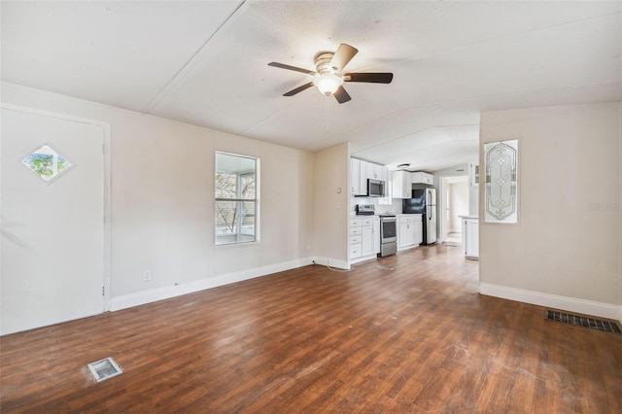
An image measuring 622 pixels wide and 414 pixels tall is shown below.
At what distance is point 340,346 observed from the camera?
2344 millimetres

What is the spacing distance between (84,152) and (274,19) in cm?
257

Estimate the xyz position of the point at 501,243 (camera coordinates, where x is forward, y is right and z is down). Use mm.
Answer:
(3609, 2565, 489)

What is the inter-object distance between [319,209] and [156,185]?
10.0ft

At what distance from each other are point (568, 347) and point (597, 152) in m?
2.25

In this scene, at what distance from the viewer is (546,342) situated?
7.92 feet

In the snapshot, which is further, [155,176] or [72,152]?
[155,176]

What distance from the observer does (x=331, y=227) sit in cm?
536

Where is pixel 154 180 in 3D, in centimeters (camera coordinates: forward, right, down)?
(345, -201, -34)

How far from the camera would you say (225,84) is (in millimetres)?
2795

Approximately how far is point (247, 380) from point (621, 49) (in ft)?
12.6

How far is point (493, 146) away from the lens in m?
3.67

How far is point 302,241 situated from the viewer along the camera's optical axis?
550 cm

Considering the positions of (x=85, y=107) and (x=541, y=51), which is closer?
(x=541, y=51)

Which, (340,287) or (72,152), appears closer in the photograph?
(72,152)

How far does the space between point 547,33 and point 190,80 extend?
3.03 metres

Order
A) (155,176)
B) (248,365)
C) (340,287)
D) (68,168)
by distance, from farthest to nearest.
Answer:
1. (340,287)
2. (155,176)
3. (68,168)
4. (248,365)

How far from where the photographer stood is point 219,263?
13.6 ft

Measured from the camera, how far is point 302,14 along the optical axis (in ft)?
6.18

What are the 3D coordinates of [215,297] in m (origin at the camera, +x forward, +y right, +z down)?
(3.57, -1.27, 1.21)

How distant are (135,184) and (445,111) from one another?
4.19 m

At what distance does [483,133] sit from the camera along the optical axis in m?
3.72

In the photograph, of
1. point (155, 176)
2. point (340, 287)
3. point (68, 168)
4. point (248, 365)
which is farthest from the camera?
point (340, 287)
